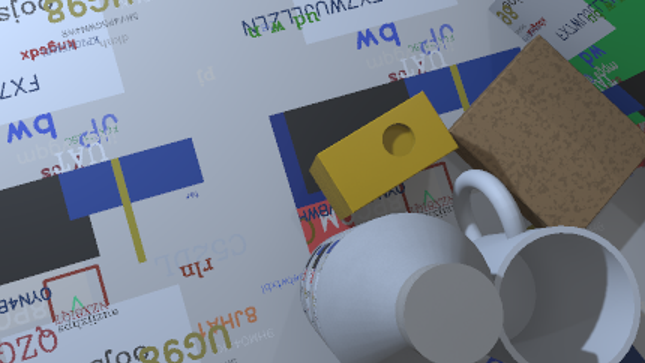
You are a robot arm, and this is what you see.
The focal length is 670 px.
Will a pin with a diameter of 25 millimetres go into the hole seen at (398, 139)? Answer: no
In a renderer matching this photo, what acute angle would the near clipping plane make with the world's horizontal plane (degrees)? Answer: about 9°
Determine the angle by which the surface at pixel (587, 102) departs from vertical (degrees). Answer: about 90°
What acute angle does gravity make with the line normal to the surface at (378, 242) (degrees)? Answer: about 62°
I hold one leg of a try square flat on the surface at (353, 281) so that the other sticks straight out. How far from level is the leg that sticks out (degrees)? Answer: about 28°
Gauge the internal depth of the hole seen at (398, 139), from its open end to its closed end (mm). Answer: about 5 millimetres
